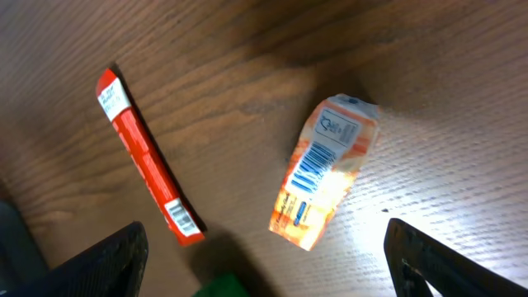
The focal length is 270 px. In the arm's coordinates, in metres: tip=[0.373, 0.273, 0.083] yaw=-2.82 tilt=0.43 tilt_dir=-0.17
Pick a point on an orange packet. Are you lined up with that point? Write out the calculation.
Orange packet: pixel (340, 131)
Spot straight below the gripper: (292, 202)
Offset right in the image ≈ 0.020 m
Offset up in the image ≈ 0.038 m
Image right, in the arm's axes = (cos(yaw), sin(yaw)) = (cos(-2.82), sin(-2.82)) = (-0.949, -0.316)
Image up, in the arm's axes = (-sin(yaw), cos(yaw)) = (0.316, -0.949)
Move = offset right · image right + offset up · image up = 0.020 · (-0.949, -0.316) + 0.038 · (0.316, -0.949) = (-0.007, -0.042) m
Goal = tip + move = (0.373, 0.273) + (-0.007, -0.042) = (0.366, 0.231) m
Length of the move = √((-0.007)² + (-0.042)²) = 0.043 m
Lined up (within 0.02 m)? 0.043 ≥ 0.02, so no
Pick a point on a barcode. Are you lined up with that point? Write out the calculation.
Barcode: pixel (318, 160)
Spot straight below the gripper: (292, 202)
Offset right in the image ≈ 0.011 m
Offset up in the image ≈ 0.024 m
Image right, in the arm's axes = (cos(yaw), sin(yaw)) = (cos(-2.82), sin(-2.82)) = (-0.949, -0.316)
Image up, in the arm's axes = (-sin(yaw), cos(yaw)) = (0.316, -0.949)
Move = offset right · image right + offset up · image up = 0.011 · (-0.949, -0.316) + 0.024 · (0.316, -0.949) = (-0.003, -0.026) m
Goal = tip + move = (0.373, 0.273) + (-0.003, -0.026) = (0.370, 0.247) m
Length of the move = √((-0.003)² + (-0.026)²) = 0.026 m
Lined up (within 0.02 m)? 0.026 ≥ 0.02, so no
